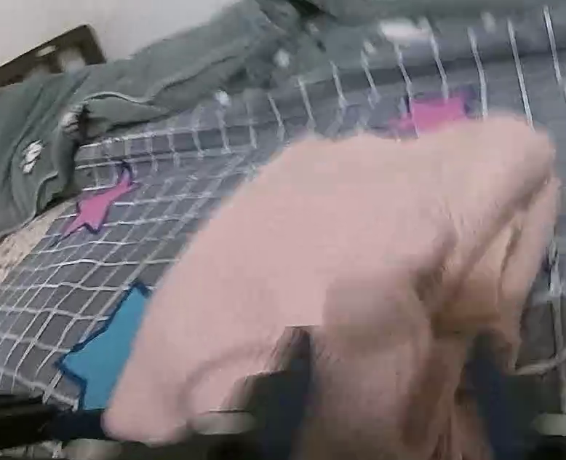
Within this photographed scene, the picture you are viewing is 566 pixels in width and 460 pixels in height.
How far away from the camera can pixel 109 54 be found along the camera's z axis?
49.72 inches

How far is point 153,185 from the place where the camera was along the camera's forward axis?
587 millimetres

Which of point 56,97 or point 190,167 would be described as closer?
point 190,167

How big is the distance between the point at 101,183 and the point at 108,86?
193mm

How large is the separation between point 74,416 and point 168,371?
84 mm

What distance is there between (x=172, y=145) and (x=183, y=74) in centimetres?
11.6

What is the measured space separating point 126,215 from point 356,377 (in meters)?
0.48

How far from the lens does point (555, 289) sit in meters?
0.18

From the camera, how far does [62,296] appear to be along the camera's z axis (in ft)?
1.42

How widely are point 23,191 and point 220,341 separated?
2.774 feet

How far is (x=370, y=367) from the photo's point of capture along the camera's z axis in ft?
0.41

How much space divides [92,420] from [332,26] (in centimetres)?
51.3

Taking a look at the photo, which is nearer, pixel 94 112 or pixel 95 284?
pixel 95 284

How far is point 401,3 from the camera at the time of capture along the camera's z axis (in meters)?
0.49

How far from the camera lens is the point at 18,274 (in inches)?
22.56

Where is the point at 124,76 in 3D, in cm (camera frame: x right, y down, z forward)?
(-31.0, -27.9, 77.8)

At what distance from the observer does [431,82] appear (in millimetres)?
468

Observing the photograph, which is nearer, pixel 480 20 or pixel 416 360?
pixel 416 360

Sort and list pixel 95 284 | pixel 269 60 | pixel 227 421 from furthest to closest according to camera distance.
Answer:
1. pixel 269 60
2. pixel 95 284
3. pixel 227 421

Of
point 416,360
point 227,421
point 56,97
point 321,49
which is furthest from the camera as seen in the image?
point 56,97

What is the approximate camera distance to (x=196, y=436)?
0.257 ft

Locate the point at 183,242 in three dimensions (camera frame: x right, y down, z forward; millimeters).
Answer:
(-95, 12, 419)

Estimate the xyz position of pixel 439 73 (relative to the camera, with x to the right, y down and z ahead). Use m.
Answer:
(0.168, -0.176, 0.457)
